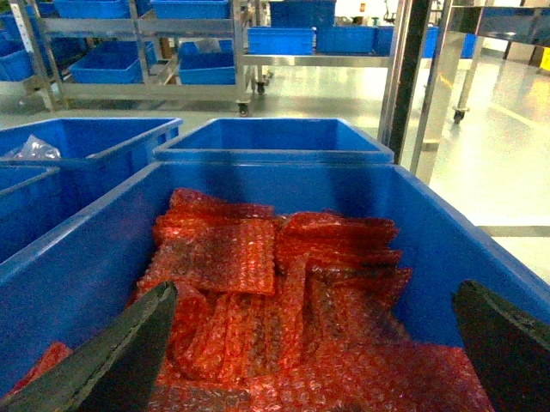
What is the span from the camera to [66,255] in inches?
10.61

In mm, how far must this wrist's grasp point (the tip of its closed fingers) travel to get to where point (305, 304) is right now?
253

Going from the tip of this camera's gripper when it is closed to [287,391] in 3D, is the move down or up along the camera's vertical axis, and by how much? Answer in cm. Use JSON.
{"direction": "down", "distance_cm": 9.3}

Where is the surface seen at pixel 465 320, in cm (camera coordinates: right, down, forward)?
(5.1, 3.0, 9.5)

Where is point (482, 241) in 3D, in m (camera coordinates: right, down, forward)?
(0.158, 0.022, 0.270)

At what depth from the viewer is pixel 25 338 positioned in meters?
0.228

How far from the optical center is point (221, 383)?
0.822 feet

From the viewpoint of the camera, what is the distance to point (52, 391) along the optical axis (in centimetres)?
6.0

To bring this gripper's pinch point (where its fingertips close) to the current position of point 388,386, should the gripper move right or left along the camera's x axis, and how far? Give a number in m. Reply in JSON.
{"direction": "right", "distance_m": 0.060}

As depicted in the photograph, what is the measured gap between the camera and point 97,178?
524 mm

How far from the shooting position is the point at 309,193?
50.6cm

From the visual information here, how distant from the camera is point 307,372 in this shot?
236 millimetres

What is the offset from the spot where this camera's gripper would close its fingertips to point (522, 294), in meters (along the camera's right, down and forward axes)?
(0.143, 0.029, 0.116)

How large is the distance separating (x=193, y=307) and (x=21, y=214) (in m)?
0.268

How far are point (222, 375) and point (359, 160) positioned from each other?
349 mm

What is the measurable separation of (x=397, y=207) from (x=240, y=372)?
0.293m

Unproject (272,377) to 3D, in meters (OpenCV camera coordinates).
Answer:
(-0.006, 0.112, 0.235)

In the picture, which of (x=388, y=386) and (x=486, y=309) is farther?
(x=388, y=386)

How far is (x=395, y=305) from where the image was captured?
39.9 centimetres

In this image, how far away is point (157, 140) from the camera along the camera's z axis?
30.30 inches

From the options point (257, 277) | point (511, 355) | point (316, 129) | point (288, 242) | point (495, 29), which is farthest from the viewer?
point (316, 129)

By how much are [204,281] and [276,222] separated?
5.36 inches

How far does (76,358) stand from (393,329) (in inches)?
13.23

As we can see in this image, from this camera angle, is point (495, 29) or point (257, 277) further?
point (495, 29)

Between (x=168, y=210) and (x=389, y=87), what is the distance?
0.529m

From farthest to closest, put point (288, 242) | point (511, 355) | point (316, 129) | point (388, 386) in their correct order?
1. point (316, 129)
2. point (288, 242)
3. point (388, 386)
4. point (511, 355)

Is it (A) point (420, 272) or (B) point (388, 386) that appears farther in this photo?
(A) point (420, 272)
